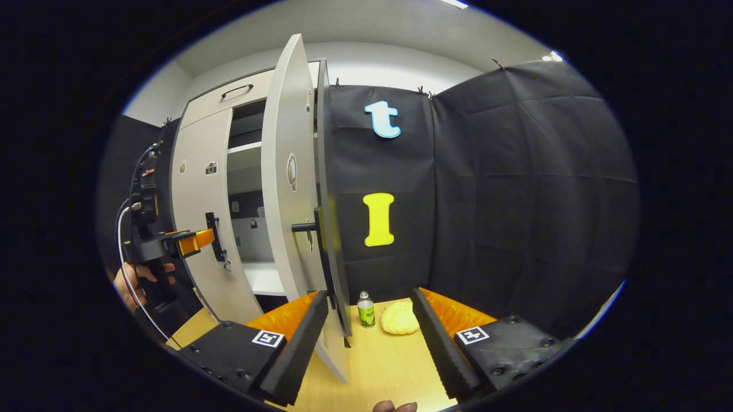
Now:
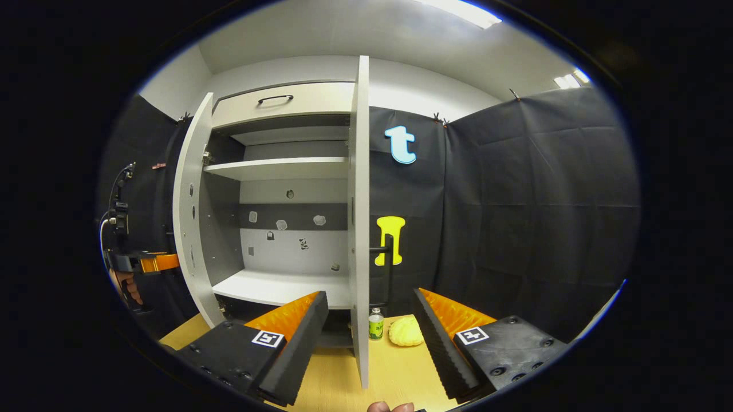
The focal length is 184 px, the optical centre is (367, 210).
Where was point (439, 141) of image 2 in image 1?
[425, 113]
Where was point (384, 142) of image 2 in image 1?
[365, 118]
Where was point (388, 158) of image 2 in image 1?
[370, 134]
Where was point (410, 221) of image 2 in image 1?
[399, 197]
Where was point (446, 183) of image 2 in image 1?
[436, 156]
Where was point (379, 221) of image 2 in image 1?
[365, 198]
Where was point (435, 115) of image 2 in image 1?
[419, 89]
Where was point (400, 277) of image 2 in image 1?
[393, 258]
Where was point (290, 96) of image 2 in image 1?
[249, 85]
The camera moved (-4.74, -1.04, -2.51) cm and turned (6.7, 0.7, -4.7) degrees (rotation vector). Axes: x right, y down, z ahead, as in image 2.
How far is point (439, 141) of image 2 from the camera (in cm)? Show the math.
Same point in image 1: (425, 113)
Lens distortion: too large to triangulate
Depth by eye ~ 66.3 cm
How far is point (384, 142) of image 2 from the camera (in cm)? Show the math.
Same point in image 1: (365, 118)
Lens distortion: too large to triangulate
Depth by eye ~ 59.7 cm
